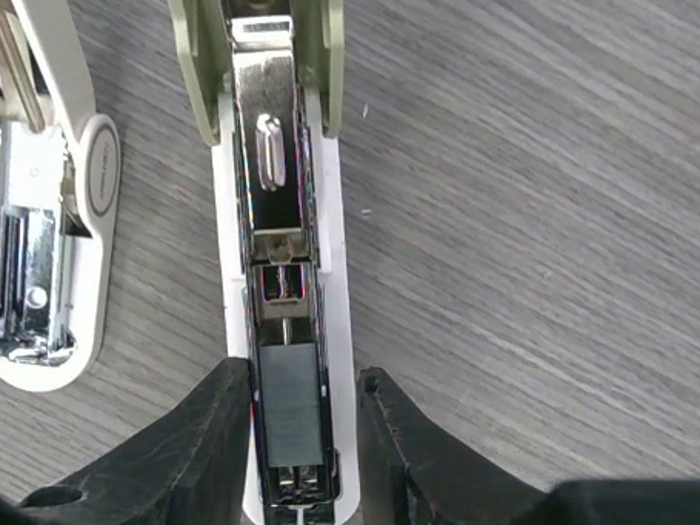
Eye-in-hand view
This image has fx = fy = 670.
Pixel column 496, row 91 or the staples at column 290, row 410: which one is nearer the camera? -> staples at column 290, row 410
What's the z-distance of pixel column 325, row 501 from the camera? Answer in centimeters. Digits only. -> 14.1
If you stretched a string from the staples at column 290, row 410 straight to pixel column 685, row 207, how long would it be? Answer in centimeters. Digits only. -> 11.4
Based on this photo, what's the distance between the stapler at column 271, row 165 and pixel column 496, row 91? Answer in centimeters. Digits only. -> 6.9
